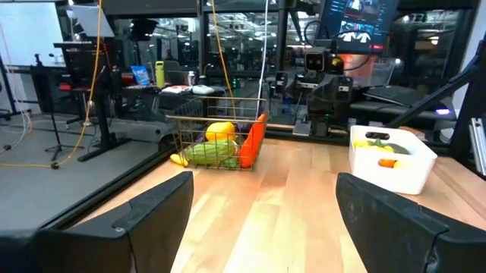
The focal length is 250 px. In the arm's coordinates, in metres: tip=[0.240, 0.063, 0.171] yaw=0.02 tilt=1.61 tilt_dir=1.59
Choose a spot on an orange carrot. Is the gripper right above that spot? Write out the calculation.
Orange carrot: pixel (252, 140)
Spot straight below the gripper: below the picture
Gap right in the picture ≈ 0.008 m
Gap up in the picture ≈ 0.407 m
Picture right, in the arm's axes = (cos(yaw), sin(yaw)) = (cos(0.02), sin(0.02)) = (1.000, 0.020)
Picture up, in the arm's axes = (-sin(yaw), cos(yaw)) = (-0.020, 1.000)
Move = gap right × picture right + gap up × picture up = 0.008 × (1.000, 0.020) + 0.407 × (-0.020, 1.000) = (0.000, 0.407) m
New position = tip + move = (0.240, 0.063) + (0.000, 0.407) = (0.240, 0.470) m
Length of the move = √(0.000² + 0.407²) = 0.407 m
Lined up (within 0.02 m)? 0.407 ≥ 0.02, so no
